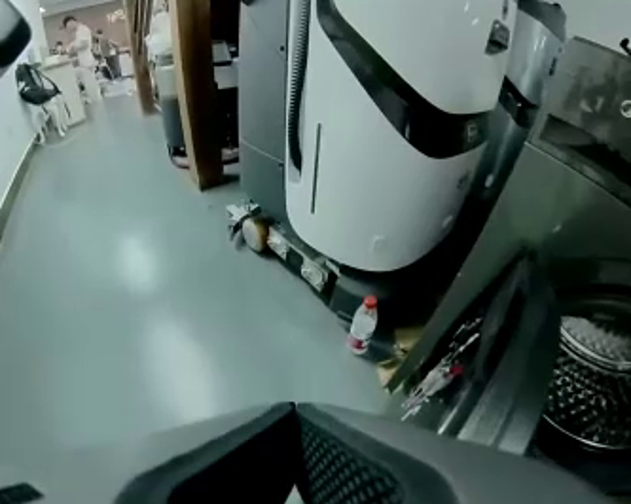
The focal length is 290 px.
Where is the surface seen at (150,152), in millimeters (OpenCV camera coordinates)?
(-1206, -743, 1866)

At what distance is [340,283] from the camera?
2.682 feet

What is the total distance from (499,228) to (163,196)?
1568 mm

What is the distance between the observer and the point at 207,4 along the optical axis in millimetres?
963

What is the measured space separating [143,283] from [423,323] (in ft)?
3.453

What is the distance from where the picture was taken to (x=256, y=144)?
2.746 ft

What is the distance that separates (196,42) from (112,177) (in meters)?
1.078

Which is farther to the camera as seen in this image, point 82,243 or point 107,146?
point 107,146

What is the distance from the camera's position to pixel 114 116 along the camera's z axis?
2586 mm

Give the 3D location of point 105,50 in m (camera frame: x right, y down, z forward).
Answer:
(-2.910, -2.880, 2.971)

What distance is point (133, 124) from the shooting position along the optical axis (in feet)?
7.700

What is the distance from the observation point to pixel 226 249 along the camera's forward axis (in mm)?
1171

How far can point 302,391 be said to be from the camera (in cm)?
76.6

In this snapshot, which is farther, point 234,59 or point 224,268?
point 234,59

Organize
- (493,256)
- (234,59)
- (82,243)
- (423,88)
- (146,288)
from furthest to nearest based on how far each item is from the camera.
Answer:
(234,59) → (82,243) → (146,288) → (423,88) → (493,256)

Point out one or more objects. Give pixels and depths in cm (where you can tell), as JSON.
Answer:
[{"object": "large white appliance", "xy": [387, 108], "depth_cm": 52.4}, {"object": "drum", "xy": [630, 376]}, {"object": "small bottle", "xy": [364, 323], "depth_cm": 76.5}]

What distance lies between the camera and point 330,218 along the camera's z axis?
28.98 inches

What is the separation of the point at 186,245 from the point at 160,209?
361mm
